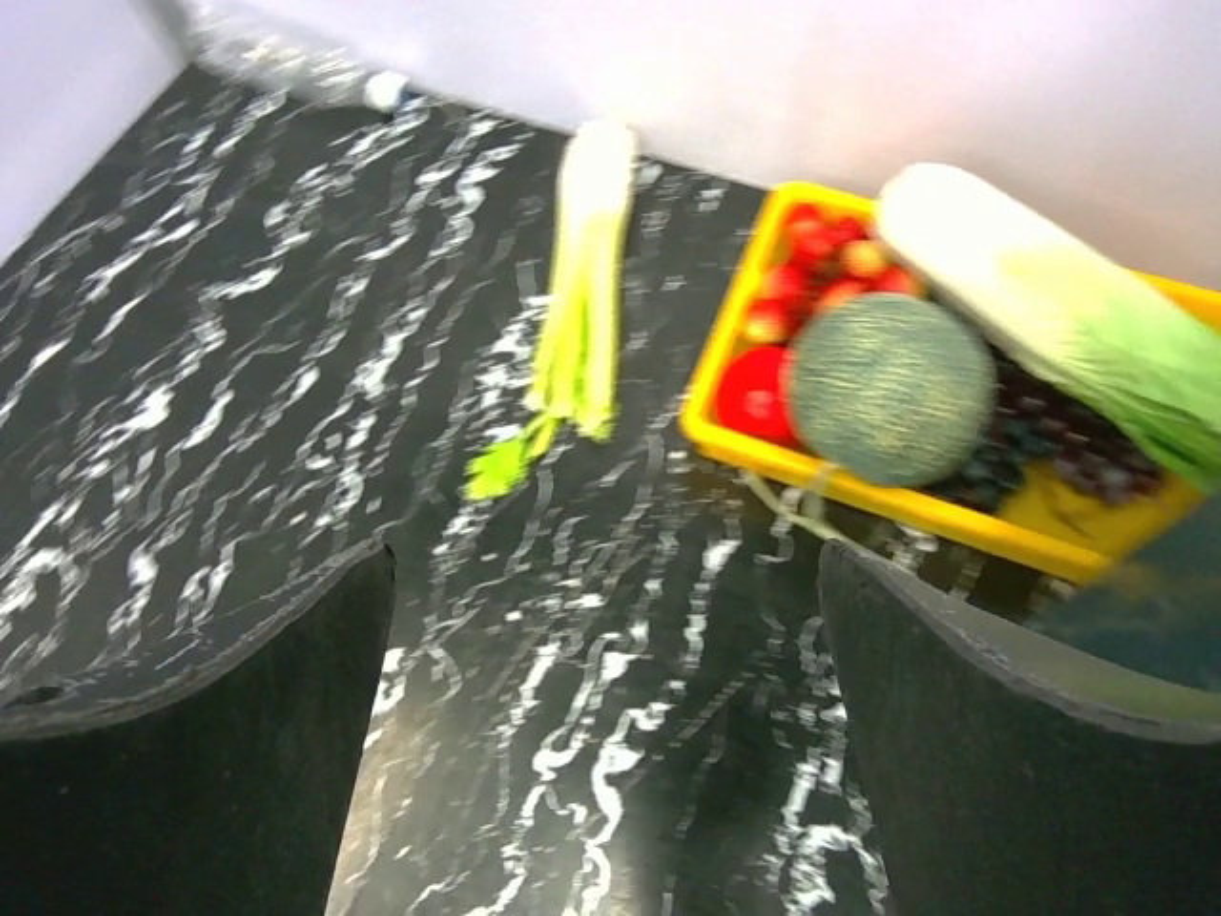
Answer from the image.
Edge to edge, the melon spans 0.12 m.
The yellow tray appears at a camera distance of 0.48 m.
